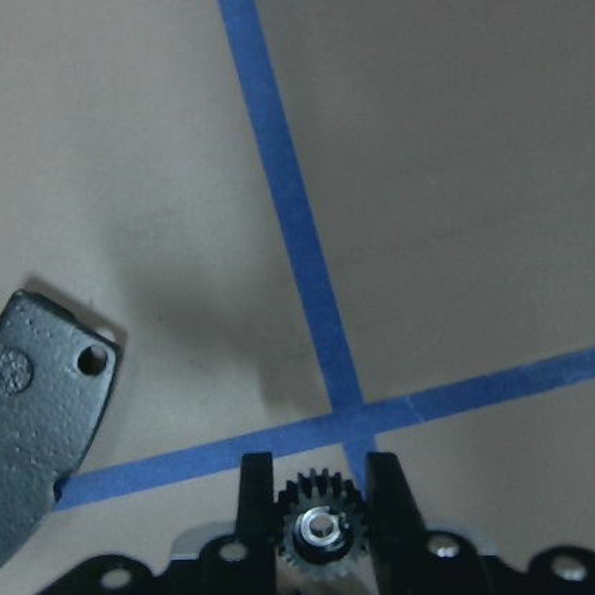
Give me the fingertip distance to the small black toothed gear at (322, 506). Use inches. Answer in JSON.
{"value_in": 0.4}

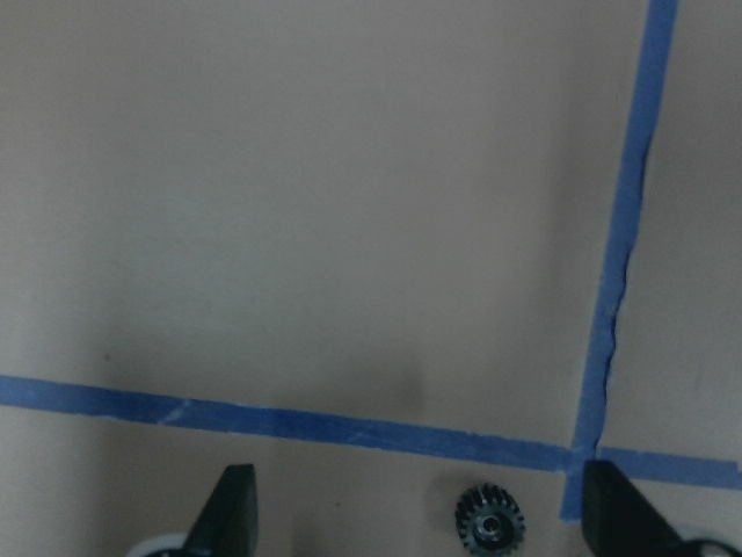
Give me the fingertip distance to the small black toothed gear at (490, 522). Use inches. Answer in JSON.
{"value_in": 1.4}

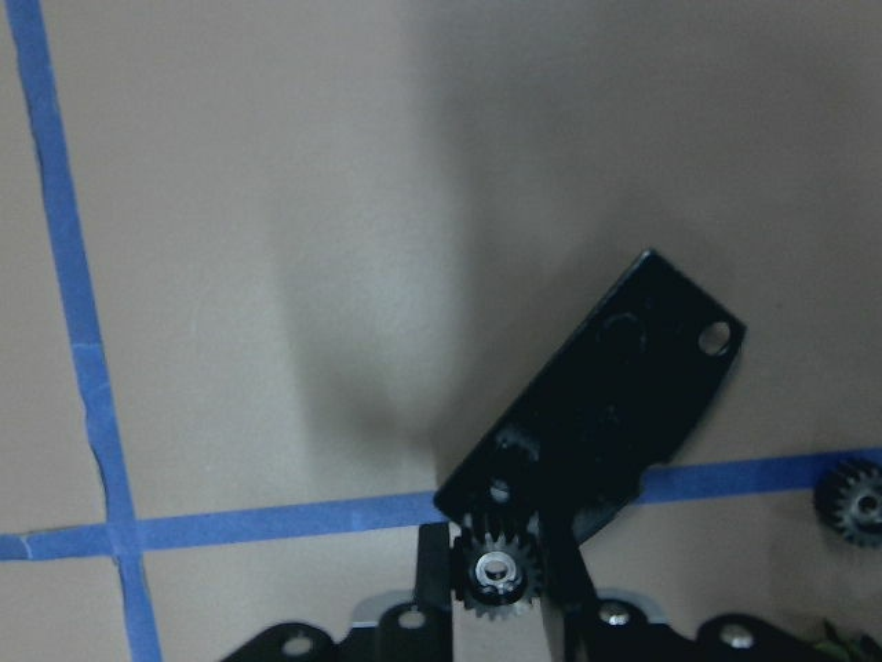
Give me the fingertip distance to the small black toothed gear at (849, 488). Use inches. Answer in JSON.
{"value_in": 3.8}

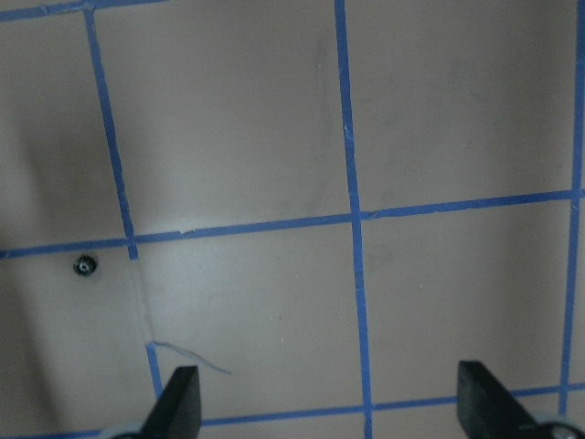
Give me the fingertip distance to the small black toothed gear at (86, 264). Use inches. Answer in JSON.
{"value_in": 15.2}

